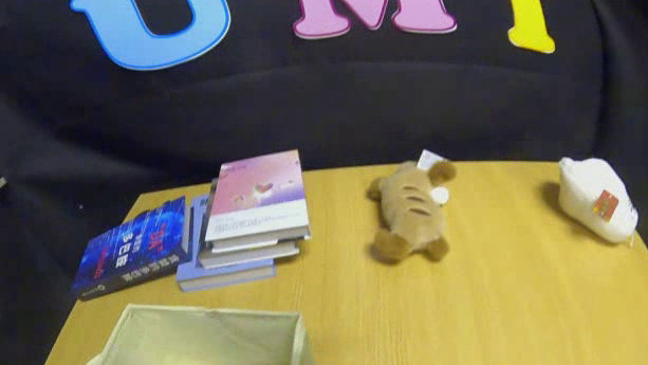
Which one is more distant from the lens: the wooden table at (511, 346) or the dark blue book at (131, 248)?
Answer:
the dark blue book
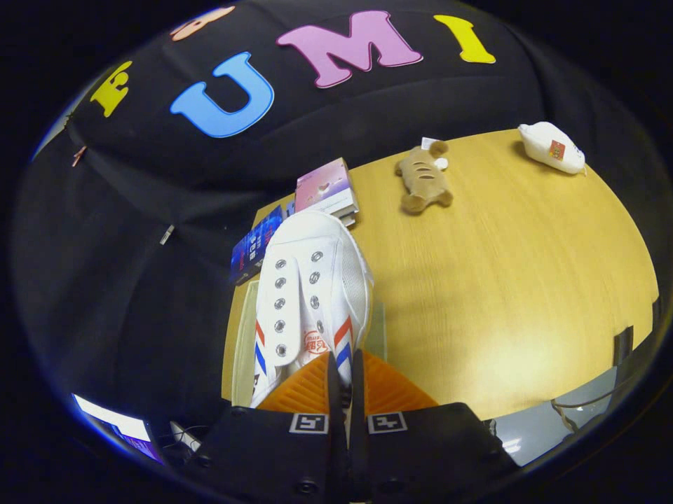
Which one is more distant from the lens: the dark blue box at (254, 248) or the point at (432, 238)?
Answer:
the dark blue box at (254, 248)
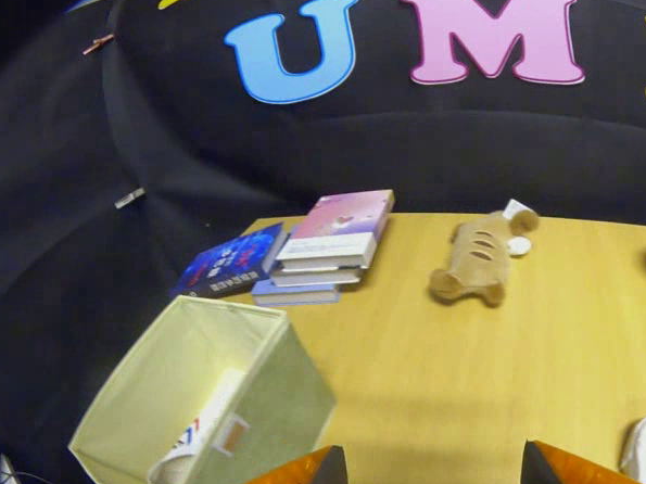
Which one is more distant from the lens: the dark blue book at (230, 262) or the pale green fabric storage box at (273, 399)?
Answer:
the dark blue book
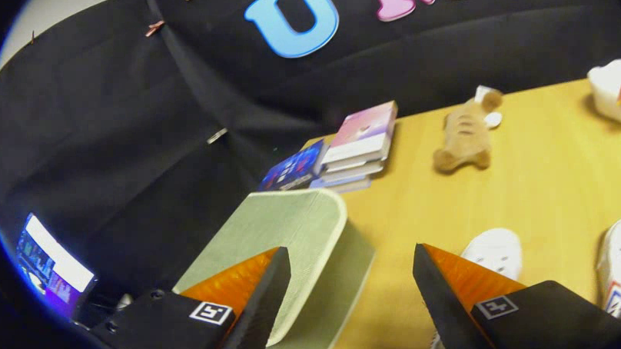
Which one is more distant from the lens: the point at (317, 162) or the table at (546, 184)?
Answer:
the point at (317, 162)
